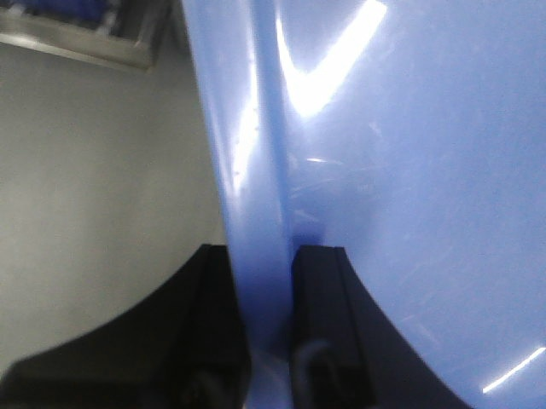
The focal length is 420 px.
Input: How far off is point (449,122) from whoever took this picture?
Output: about 13 cm
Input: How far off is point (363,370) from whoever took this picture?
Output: about 6 cm
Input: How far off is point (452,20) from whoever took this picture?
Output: about 12 cm
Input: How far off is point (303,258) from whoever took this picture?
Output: about 10 cm
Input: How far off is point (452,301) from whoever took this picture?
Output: about 15 cm
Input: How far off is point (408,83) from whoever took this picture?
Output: about 12 cm
